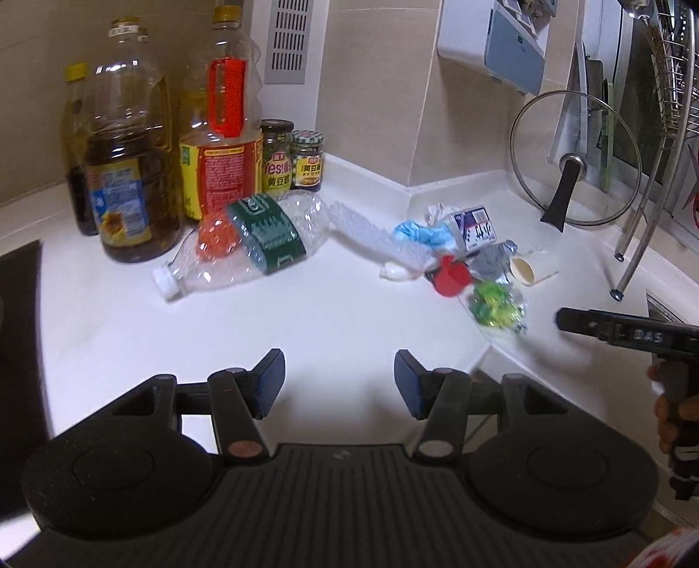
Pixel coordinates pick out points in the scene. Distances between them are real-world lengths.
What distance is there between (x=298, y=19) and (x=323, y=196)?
323 mm

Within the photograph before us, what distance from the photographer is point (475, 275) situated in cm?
38.5

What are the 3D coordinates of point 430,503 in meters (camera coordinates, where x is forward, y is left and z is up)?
(0.045, -0.016, -0.039)

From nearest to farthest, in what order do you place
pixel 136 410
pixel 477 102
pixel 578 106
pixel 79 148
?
pixel 136 410 < pixel 79 148 < pixel 477 102 < pixel 578 106

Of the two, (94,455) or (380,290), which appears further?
(380,290)

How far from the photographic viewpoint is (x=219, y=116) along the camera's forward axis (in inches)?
12.89

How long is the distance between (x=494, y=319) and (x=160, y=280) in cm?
33.9

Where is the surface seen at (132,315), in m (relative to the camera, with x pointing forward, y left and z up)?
(0.276, 0.207, -0.037)

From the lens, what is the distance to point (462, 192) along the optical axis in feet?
1.910

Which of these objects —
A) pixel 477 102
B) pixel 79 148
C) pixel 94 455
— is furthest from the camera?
pixel 477 102

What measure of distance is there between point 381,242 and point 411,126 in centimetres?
19.8

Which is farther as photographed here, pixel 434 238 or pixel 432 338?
pixel 434 238

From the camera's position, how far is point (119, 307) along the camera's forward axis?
281mm

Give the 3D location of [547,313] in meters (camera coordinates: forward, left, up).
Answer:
(0.361, -0.266, -0.045)

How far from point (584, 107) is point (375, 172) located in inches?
23.24

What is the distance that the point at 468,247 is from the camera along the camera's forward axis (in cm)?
39.1

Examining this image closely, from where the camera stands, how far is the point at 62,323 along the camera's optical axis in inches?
9.67

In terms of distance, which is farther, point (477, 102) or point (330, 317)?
point (477, 102)

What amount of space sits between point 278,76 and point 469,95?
12.64 inches

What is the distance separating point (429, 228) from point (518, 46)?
33.0cm

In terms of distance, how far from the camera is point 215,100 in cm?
31.7

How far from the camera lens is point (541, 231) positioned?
1.935 feet

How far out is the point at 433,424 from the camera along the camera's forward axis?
0.071 meters
